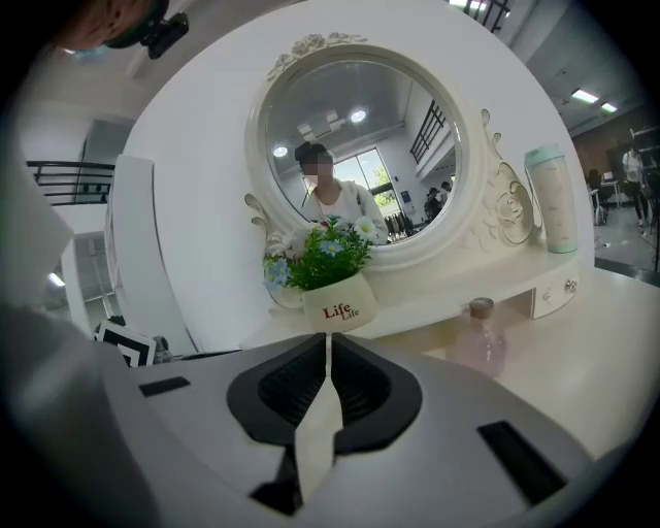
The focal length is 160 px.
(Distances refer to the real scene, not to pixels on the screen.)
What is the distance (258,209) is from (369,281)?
0.297 meters

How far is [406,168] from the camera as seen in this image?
0.277m

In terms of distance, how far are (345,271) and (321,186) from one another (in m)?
0.202

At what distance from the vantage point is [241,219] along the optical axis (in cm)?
39.3

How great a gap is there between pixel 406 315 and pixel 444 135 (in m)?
0.382

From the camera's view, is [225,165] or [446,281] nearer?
[446,281]

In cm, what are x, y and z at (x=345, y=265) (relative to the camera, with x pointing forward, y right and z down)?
(23.6, 2.3, 0.8)

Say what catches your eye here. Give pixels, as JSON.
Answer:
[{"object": "knob", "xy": [571, 286]}]

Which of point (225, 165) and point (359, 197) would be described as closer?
point (359, 197)

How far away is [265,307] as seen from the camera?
16.68 inches

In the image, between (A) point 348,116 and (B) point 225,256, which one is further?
(B) point 225,256

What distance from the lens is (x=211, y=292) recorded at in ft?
1.599

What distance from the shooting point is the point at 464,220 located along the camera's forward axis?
0.238 metres

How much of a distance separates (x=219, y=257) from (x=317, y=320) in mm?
416

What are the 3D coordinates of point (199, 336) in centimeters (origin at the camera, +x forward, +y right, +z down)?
(58.8, -64.7, 37.8)

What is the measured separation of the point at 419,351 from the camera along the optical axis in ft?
0.756

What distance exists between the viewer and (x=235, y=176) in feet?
1.234

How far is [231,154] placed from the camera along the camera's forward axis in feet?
1.208
